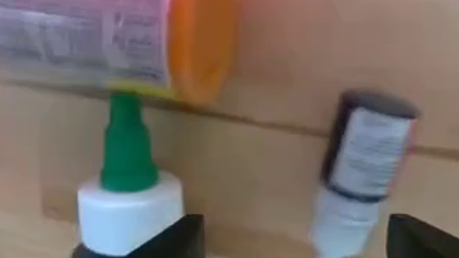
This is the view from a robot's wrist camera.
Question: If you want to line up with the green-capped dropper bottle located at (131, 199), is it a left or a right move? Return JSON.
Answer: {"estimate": "left"}

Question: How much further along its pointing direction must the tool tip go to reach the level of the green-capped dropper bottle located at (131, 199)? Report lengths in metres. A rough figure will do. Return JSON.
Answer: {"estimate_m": 0.01}

